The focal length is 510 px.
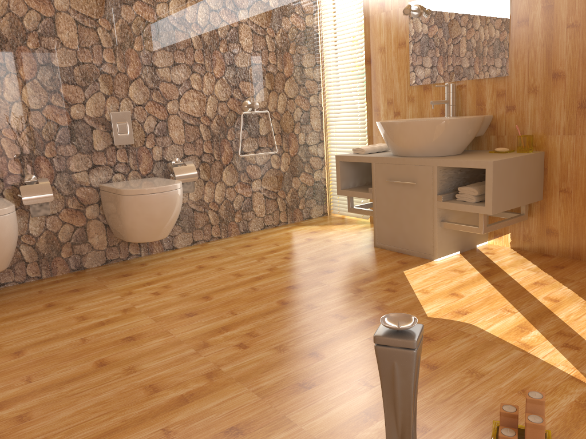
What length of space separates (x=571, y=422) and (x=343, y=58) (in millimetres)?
3067

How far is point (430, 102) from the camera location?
3274 mm

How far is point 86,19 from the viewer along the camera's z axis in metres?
2.91

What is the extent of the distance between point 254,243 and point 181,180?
657mm

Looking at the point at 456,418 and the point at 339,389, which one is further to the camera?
the point at 339,389

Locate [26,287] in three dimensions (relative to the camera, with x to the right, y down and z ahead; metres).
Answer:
(-1.49, 0.38, 2.83)

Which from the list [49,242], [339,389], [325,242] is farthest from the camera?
[325,242]

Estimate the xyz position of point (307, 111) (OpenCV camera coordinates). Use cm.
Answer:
(11, -84, 396)

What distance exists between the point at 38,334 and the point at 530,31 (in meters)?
2.83

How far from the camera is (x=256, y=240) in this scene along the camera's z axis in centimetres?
356

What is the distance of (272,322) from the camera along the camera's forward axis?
2142 millimetres

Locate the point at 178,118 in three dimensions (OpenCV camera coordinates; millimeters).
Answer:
(-749, -663, 3330)

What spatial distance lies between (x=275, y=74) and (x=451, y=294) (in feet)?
7.13

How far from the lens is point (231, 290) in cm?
257

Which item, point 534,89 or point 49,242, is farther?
point 49,242

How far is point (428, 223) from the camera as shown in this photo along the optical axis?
2.83m

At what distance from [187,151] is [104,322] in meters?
1.47

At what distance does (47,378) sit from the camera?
5.87 feet

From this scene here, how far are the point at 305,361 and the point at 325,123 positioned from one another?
2.64m

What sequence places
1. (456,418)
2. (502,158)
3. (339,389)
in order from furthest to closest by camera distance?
(502,158)
(339,389)
(456,418)

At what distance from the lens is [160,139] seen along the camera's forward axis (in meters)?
3.27

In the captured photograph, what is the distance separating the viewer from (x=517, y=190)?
8.61 feet
